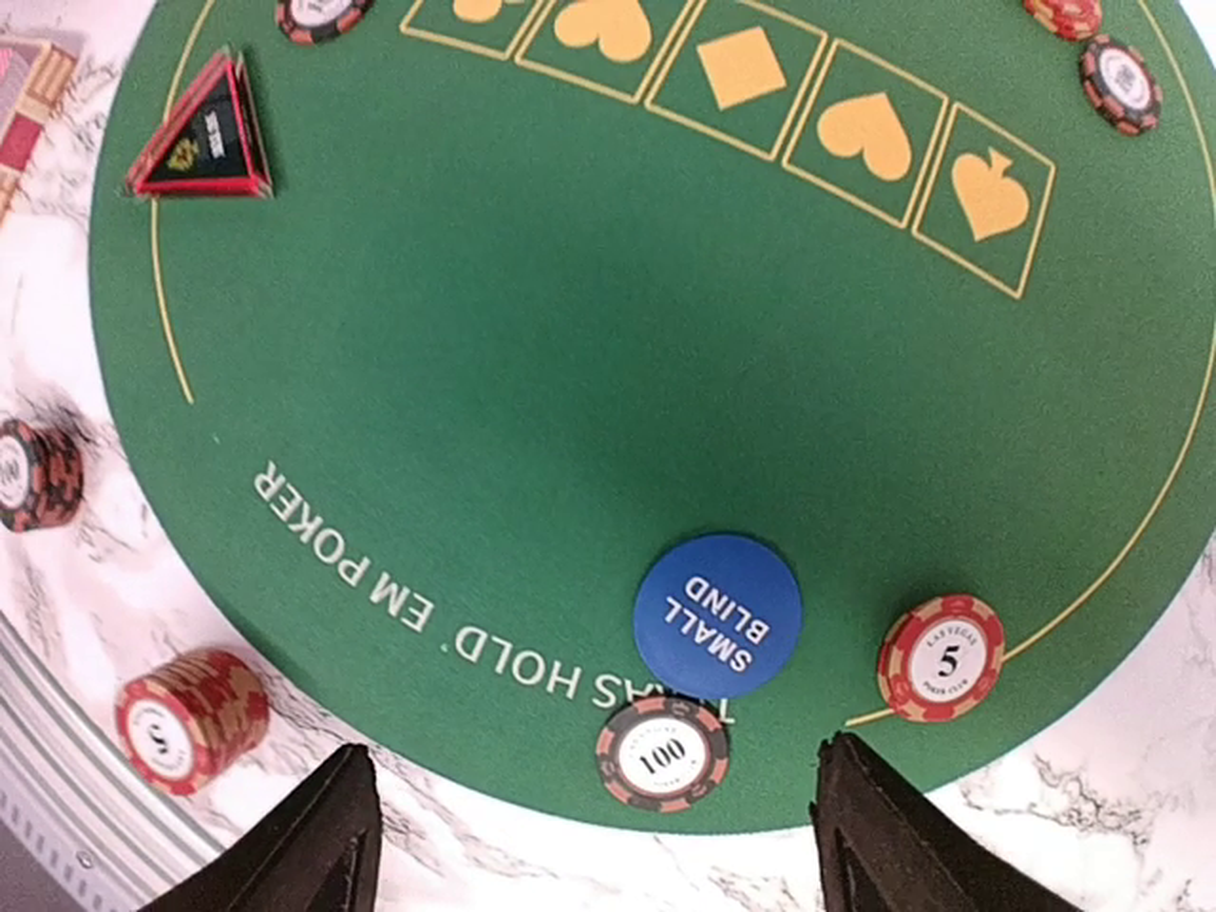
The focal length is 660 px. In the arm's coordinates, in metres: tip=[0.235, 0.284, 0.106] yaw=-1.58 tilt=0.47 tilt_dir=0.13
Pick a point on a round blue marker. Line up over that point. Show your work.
Round blue marker: at (719, 599)
Where the gripper would land: (617, 632)
Gap right in the image ~ 0.029 m
Gap up in the image ~ 0.010 m
Image right, in the arm's axes = (cos(yaw), sin(yaw)) = (cos(-1.58), sin(-1.58)) = (-0.009, -1.000)
Image up, in the arm's axes = (-sin(yaw), cos(yaw)) = (1.000, -0.009)
Move = gap right * image right + gap up * image up = 0.029 * (-0.009, -1.000) + 0.010 * (1.000, -0.009) = (0.010, -0.029) m
New position = tip + move = (0.235, 0.284) + (0.010, -0.029) = (0.245, 0.255) m
Length of the move = sqrt(0.010**2 + (-0.029)**2) = 0.031 m
Lined up already (within 0.02 m)? 0.031 >= 0.02, so no
